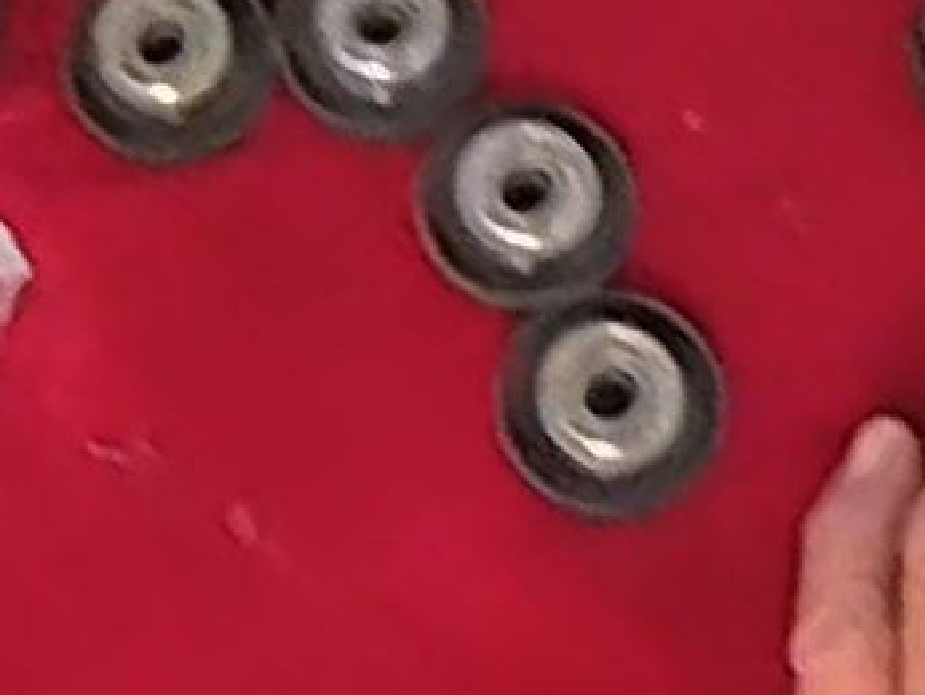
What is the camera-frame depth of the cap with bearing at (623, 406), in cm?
30.7
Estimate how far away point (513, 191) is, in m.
0.315
